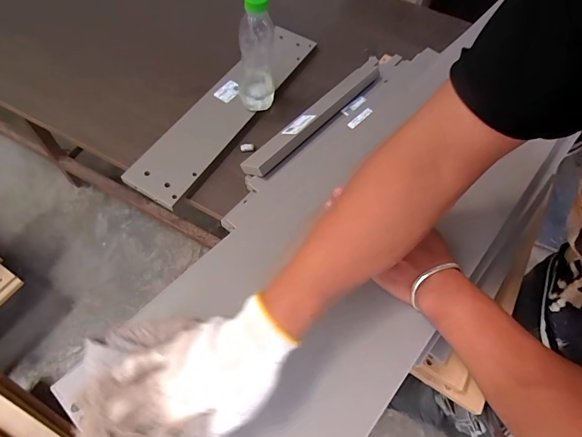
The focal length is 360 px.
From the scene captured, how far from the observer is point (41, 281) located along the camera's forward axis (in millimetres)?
1146

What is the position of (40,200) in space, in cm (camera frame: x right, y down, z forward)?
(-92.3, -6.6, 126.9)

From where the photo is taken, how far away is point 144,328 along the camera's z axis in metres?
0.379

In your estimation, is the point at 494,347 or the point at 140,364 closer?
the point at 494,347

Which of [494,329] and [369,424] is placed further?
[369,424]

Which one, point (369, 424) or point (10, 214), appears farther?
point (10, 214)

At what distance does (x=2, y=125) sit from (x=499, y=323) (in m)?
1.568

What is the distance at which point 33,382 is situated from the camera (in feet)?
3.386

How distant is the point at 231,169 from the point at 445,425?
0.692 metres

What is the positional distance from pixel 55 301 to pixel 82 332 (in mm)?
134

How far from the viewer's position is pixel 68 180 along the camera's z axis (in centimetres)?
134.1

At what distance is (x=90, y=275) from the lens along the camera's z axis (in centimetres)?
119.0

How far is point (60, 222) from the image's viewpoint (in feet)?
4.110

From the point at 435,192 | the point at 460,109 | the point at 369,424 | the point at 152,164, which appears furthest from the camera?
the point at 152,164

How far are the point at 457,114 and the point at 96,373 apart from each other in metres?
0.419

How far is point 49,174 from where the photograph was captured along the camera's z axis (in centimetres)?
137.6

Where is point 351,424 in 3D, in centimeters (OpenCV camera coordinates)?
(6.2, 21.6, 38.0)

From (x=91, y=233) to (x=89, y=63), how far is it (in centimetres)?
61.2

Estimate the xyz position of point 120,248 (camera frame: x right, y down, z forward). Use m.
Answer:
(-0.610, 0.106, 1.245)

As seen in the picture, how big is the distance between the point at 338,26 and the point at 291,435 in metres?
1.005

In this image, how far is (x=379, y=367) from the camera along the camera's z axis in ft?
1.338

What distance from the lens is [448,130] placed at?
0.319 metres

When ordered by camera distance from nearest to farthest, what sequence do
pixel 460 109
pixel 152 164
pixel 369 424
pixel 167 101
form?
pixel 460 109, pixel 369 424, pixel 152 164, pixel 167 101
